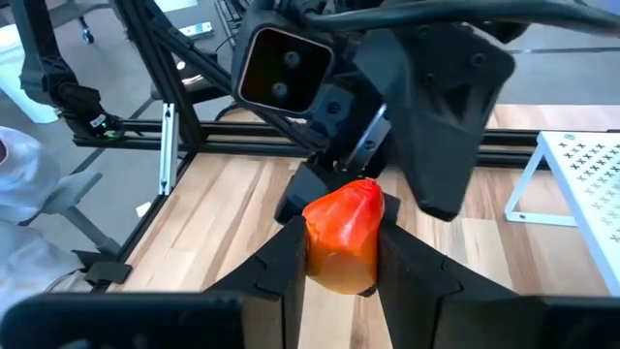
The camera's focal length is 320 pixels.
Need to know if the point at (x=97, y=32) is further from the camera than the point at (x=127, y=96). Yes
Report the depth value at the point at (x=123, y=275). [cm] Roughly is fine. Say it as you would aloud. Forty-one centimetres
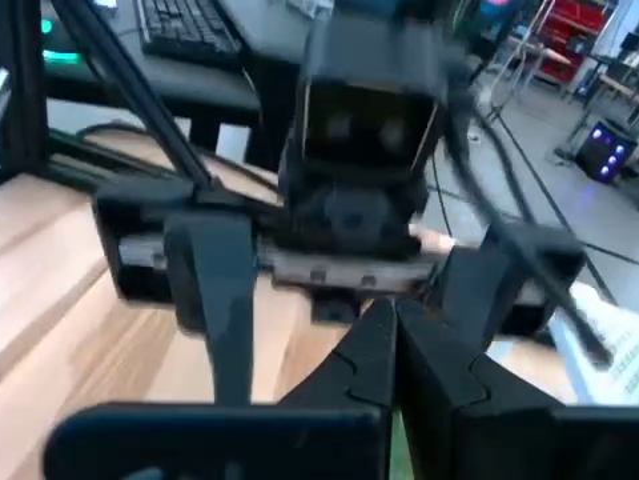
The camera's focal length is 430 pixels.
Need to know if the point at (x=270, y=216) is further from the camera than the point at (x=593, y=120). No
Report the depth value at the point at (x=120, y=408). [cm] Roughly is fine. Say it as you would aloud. Four centimetres
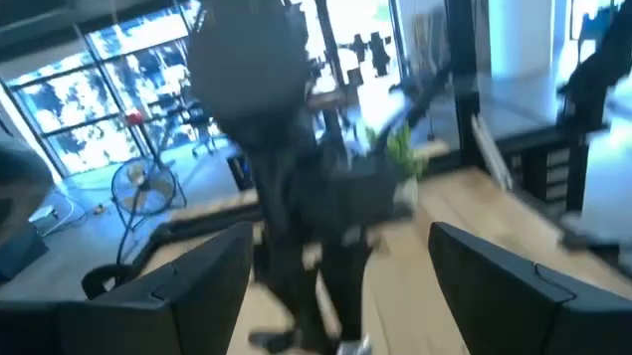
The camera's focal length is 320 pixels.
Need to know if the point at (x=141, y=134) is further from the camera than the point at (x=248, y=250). Yes
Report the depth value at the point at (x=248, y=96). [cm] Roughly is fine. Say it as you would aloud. Sixteen centimetres
